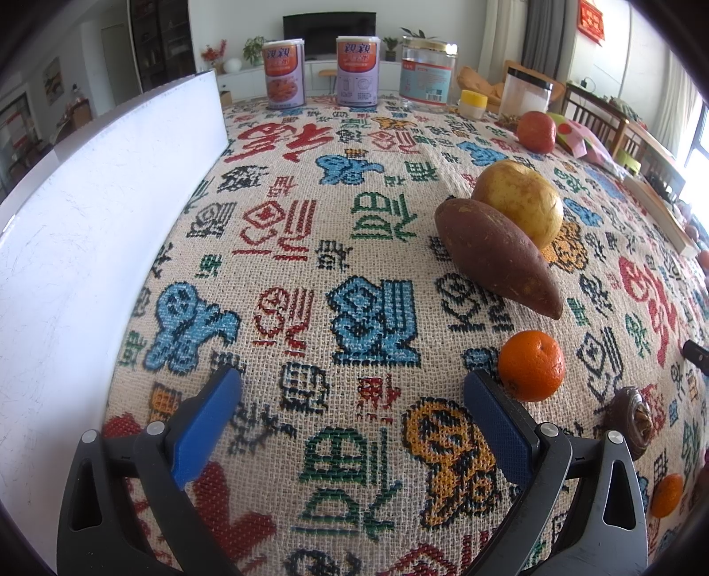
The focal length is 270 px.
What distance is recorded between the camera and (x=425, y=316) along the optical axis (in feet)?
0.446

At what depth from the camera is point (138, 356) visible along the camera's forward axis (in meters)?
0.116

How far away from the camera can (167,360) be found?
0.381ft

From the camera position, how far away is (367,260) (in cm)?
15.7

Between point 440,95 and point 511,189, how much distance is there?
32.2 cm

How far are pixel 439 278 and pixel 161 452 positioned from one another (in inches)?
5.94

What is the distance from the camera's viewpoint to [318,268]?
15.4 centimetres

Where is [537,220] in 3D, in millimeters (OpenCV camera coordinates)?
(109, -43, 129)

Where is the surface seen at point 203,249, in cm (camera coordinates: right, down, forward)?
(-10.0, -3.0, 16.4)

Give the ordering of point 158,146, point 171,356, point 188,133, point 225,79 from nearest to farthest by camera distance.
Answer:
point 171,356, point 158,146, point 188,133, point 225,79

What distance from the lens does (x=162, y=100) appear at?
0.127 m

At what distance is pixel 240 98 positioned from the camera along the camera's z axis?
2110 mm

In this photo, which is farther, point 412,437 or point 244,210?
point 244,210

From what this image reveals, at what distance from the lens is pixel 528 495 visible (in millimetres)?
40

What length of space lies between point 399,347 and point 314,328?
42mm

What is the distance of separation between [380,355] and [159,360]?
11.5cm

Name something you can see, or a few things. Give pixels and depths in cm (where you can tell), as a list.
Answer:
- red apple [536, 132]: 26.5 cm
- glass jar [428, 75]
- reddish-brown sweet potato [492, 257]: 12.5 cm
- small orange [531, 366]: 9.5 cm
- clear container [527, 95]
- yellow pear [521, 202]: 13.0 cm

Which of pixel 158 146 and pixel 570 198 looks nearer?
pixel 158 146
